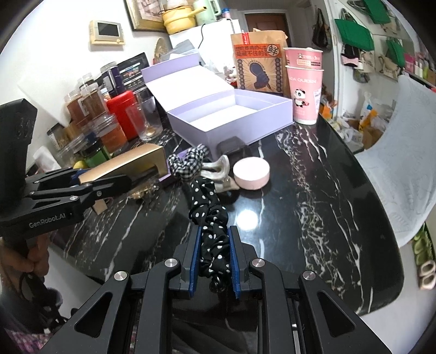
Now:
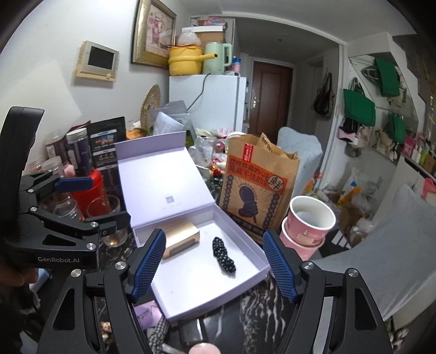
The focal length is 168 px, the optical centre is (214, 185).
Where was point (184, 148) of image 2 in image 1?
[199, 66]
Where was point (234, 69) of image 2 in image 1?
[225, 16]
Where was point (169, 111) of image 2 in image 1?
[179, 51]
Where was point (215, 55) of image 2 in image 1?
[204, 7]
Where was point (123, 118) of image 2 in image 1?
[143, 53]
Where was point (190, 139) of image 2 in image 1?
hidden
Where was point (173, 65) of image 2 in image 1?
[170, 25]
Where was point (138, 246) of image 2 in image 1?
[174, 116]
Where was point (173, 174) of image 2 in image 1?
[194, 78]
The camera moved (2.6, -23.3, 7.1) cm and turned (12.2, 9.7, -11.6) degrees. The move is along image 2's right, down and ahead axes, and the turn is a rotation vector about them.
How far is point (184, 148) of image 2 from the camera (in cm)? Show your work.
Match in image 1: (199, 66)
Lens distortion: too large to triangulate
Depth ≈ 52.9 cm
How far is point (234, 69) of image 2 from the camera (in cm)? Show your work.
Match in image 1: (225, 16)
Lens distortion: too large to triangulate
Depth ≈ 98.4 cm
